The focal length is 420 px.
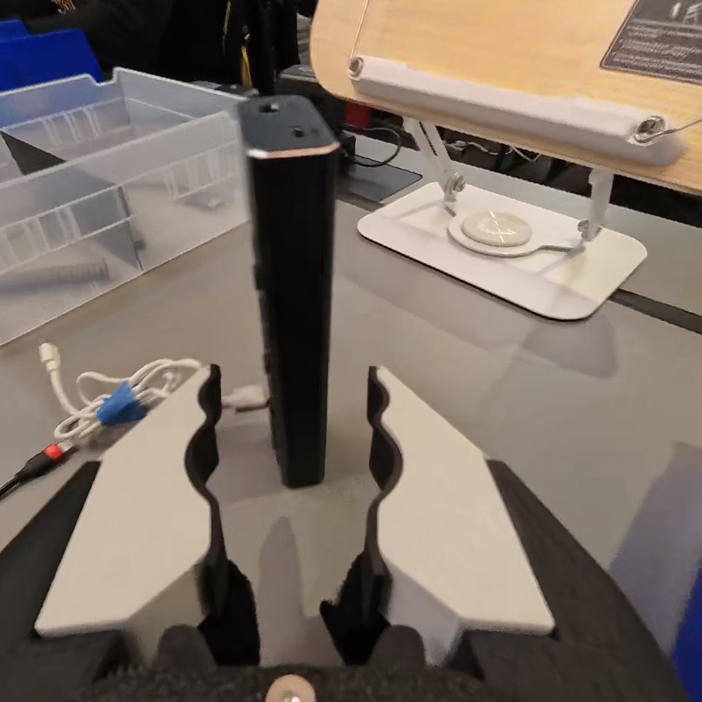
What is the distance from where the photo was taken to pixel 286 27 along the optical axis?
3.324 feet

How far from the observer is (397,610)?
0.218 feet

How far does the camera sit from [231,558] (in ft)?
0.619

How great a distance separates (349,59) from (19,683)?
40.9 cm

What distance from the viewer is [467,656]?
5.8cm

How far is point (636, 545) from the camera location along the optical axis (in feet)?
0.708

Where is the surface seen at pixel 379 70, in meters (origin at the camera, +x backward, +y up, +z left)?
(-0.320, 0.183, -0.014)

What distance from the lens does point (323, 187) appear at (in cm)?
12.3

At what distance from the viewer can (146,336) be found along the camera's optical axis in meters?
0.307

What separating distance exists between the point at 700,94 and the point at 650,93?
21 millimetres

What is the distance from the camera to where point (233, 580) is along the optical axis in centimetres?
18.0

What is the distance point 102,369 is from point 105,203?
0.125 m

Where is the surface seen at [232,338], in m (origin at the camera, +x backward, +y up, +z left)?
(-0.312, 0.007, 0.091)

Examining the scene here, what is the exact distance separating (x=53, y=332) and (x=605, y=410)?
39.1cm

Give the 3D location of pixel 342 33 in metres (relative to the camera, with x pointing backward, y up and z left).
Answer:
(-0.362, 0.235, 0.012)

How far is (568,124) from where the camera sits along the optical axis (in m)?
0.264
